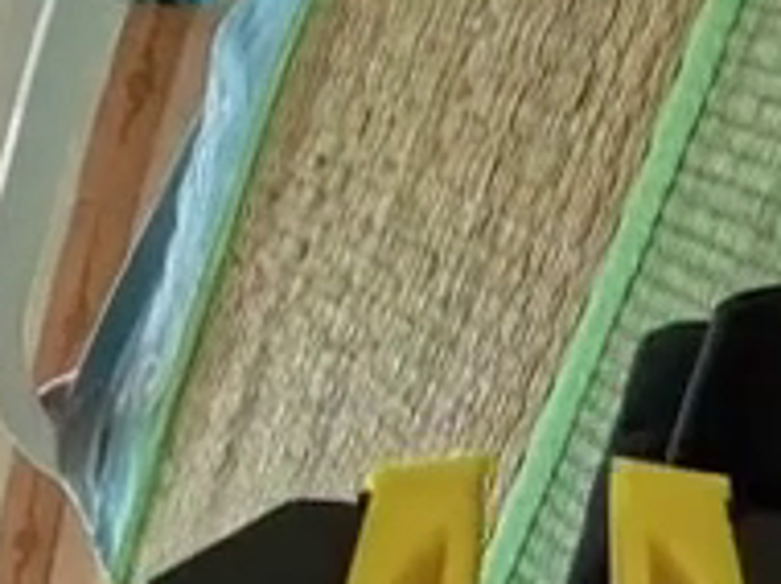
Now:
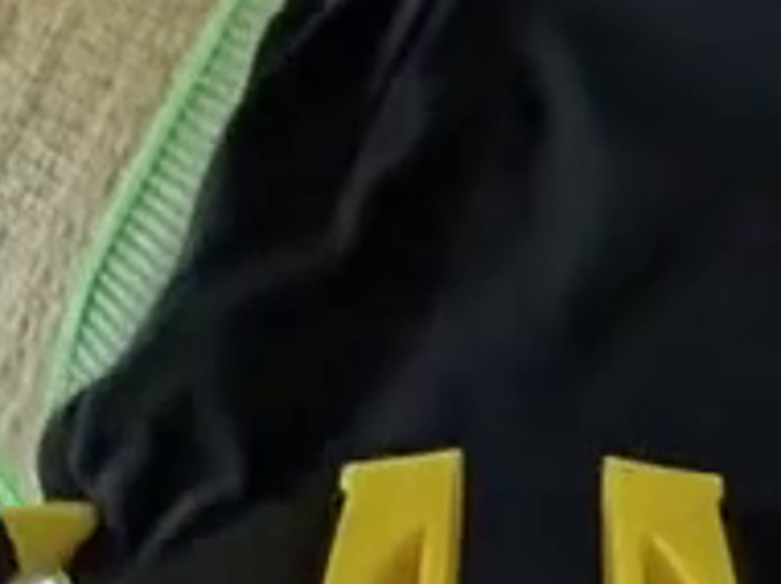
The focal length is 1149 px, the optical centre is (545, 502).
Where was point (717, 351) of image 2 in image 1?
out of view
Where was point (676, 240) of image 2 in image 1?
out of view
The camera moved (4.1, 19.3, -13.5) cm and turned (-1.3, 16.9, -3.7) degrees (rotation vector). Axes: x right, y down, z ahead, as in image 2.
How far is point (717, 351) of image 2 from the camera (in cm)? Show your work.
Match in image 1: out of view, so can't triangulate
Estimated depth ≈ 31.0 cm
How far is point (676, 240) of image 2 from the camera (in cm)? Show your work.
Match in image 1: out of view, so can't triangulate
Estimated depth ≈ 32.2 cm
